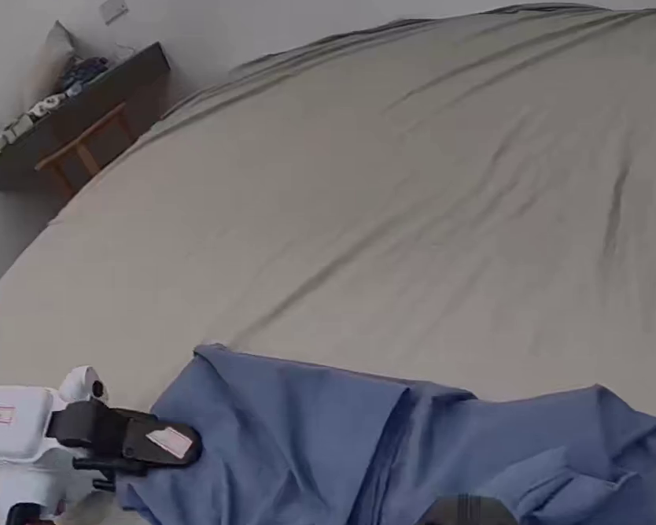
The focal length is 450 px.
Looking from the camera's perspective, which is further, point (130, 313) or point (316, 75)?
point (316, 75)

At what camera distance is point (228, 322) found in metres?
0.457

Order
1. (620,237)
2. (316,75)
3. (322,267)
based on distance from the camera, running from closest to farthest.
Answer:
(620,237) → (322,267) → (316,75)

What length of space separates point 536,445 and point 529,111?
20.19 inches

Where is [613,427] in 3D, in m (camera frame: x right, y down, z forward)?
(0.150, 0.088, 0.194)

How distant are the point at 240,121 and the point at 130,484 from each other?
2.819ft

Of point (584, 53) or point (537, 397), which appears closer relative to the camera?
point (537, 397)

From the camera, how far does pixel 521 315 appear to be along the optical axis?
0.316m

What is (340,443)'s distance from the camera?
0.277 m

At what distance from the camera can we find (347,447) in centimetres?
27.3

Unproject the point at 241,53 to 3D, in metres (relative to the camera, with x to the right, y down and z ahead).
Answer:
(-0.381, -0.810, 1.666)

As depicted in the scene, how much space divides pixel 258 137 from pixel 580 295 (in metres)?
0.718

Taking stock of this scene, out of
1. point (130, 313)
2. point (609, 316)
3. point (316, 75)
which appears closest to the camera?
point (609, 316)

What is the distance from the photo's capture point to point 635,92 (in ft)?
1.744

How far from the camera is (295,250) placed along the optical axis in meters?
0.506

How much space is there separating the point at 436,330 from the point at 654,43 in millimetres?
842

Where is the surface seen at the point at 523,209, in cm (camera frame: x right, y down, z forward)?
(18.9, -5.6, 41.0)

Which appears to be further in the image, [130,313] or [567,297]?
[130,313]

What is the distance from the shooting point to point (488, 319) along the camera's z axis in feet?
1.072

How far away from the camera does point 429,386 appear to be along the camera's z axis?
0.945ft

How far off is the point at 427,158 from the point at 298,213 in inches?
6.99

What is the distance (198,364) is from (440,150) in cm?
38.8

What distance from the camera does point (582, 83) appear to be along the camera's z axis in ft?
1.981
